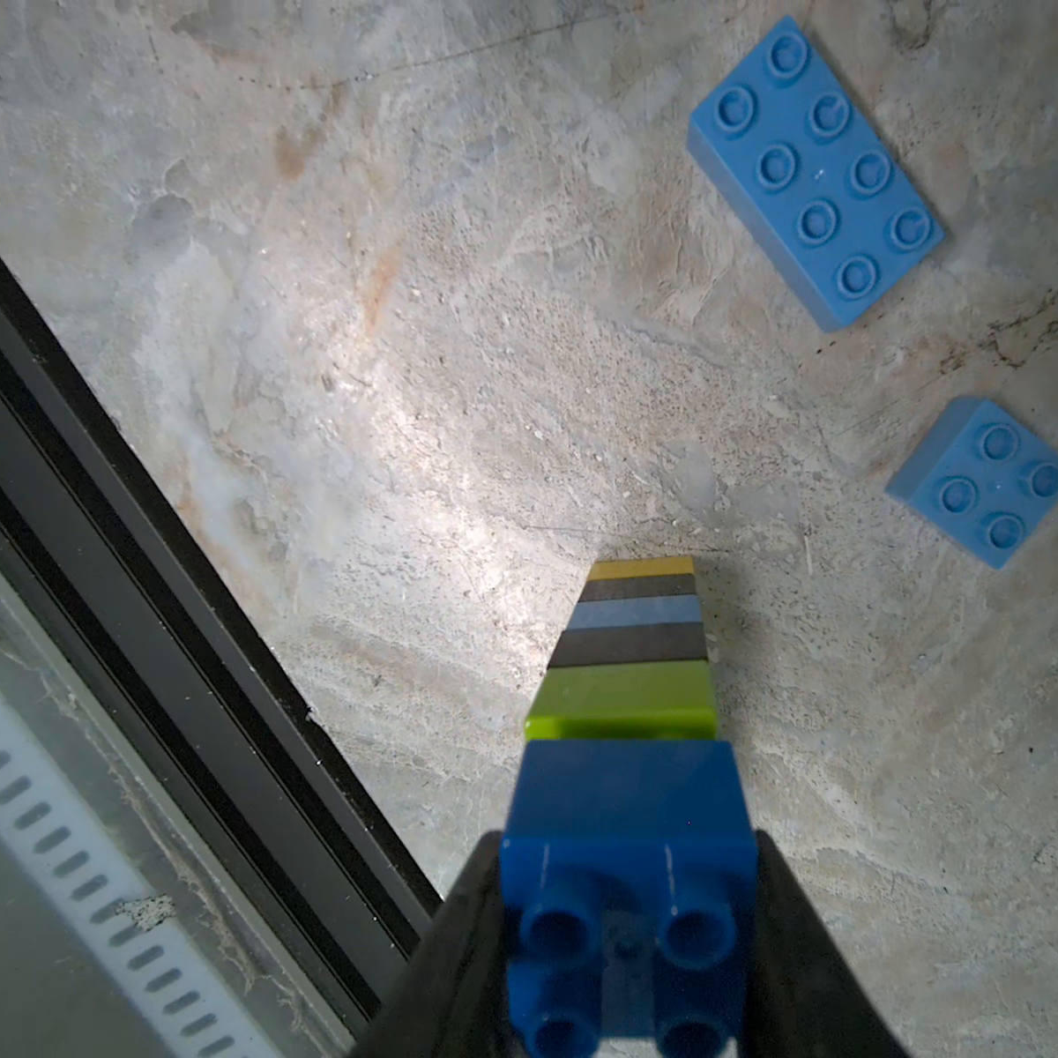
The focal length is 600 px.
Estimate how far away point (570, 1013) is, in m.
0.066
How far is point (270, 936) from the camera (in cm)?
22.5
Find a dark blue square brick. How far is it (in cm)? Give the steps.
Position in the image: (627, 846)
Opposite edges: (503, 898), (754, 898)
Size in pixels = 754 - 503 = 251 px
Actual size: about 2.8 cm
Depth = focal length * actual size / size in pixels = 600 * 2.8 / 251 = 6.7 cm
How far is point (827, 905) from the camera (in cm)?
21.4
